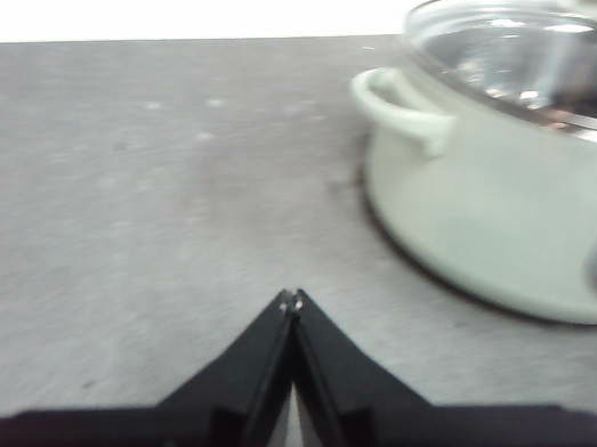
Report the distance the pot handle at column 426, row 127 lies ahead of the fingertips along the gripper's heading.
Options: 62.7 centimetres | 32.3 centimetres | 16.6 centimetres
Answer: 16.6 centimetres
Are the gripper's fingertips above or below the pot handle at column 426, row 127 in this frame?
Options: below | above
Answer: below
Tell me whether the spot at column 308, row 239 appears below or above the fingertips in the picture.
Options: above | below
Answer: above
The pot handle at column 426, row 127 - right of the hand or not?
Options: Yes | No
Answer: Yes
